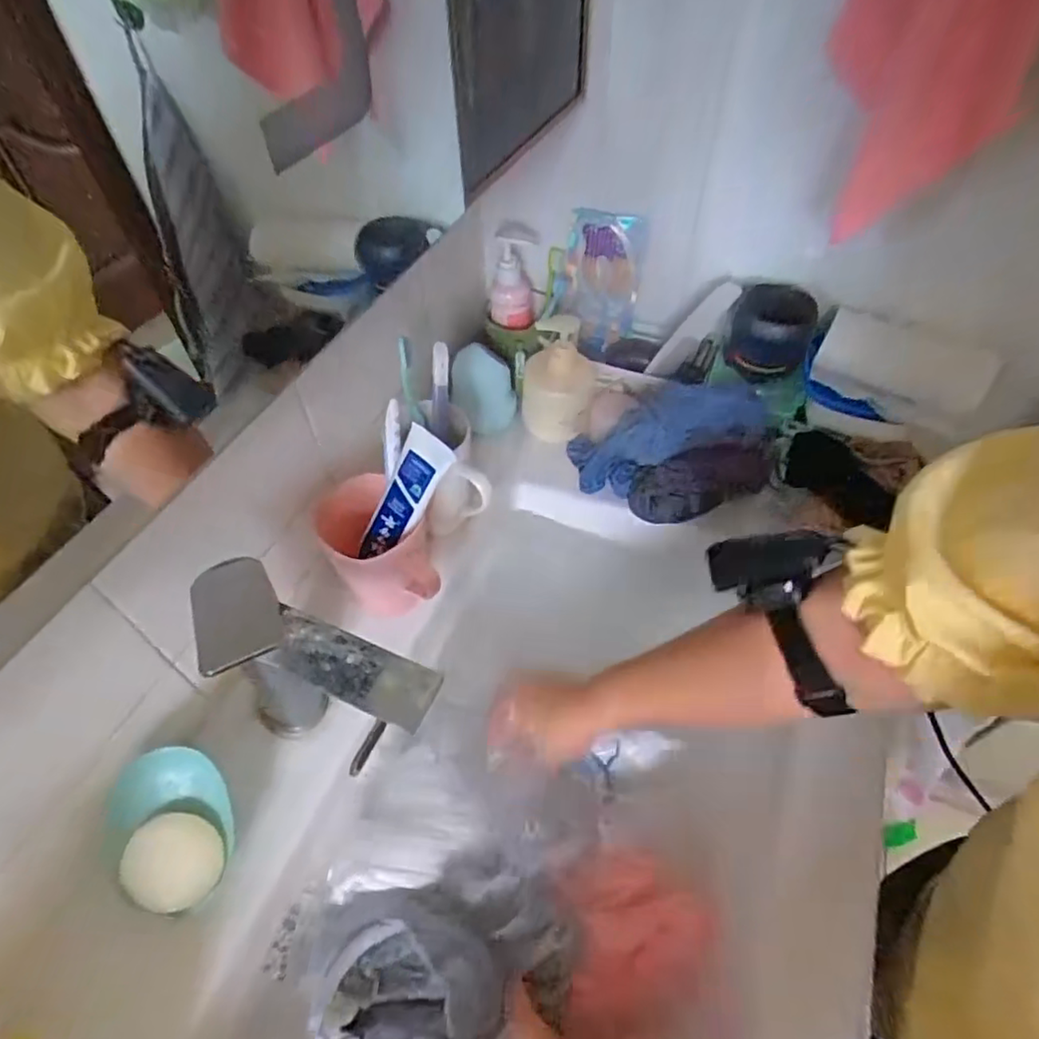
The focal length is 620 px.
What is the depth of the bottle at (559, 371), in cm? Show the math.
Opposite edges: (576, 318), (542, 441)
True size ≈ 13.6 cm
Apparent size = √((576 − 542)² + (441 − 318)²) = 128 px
Depth = focal length × true size / apparent size = 620 × 13.6 / 128 = 65.9 cm
